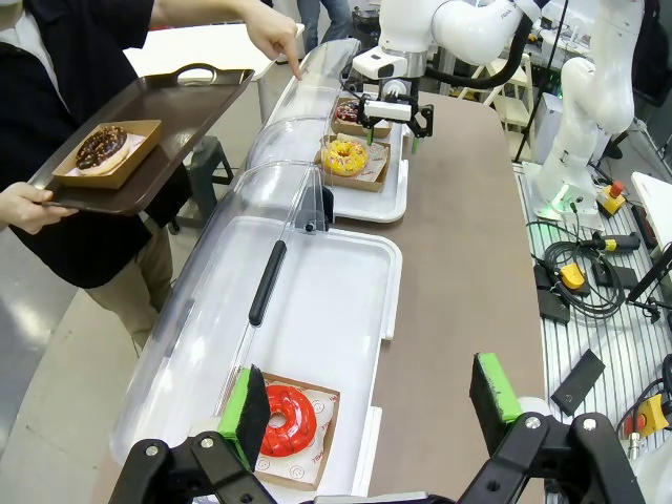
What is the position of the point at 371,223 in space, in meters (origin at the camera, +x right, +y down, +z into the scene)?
(0.064, -0.061, 0.676)

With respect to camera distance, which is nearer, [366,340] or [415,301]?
[366,340]

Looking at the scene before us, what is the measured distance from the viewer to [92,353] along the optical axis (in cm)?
139.9

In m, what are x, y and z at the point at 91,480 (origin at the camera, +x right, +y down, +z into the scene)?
(-0.942, 0.863, 1.075)

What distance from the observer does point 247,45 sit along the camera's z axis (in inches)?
48.92

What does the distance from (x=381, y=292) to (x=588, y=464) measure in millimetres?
508

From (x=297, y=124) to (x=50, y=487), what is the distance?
1.64 metres

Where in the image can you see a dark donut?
[349,108]

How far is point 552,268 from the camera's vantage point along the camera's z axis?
77.6cm

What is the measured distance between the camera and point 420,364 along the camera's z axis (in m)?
0.51

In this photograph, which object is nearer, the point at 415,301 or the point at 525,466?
the point at 525,466

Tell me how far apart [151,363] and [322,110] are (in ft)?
1.55

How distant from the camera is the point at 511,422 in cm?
9.4

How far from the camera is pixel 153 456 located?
0.09 meters

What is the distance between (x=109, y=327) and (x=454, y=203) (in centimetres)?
151.7

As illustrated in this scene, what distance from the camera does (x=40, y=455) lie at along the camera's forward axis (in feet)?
3.56

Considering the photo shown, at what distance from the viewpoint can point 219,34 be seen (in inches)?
52.99
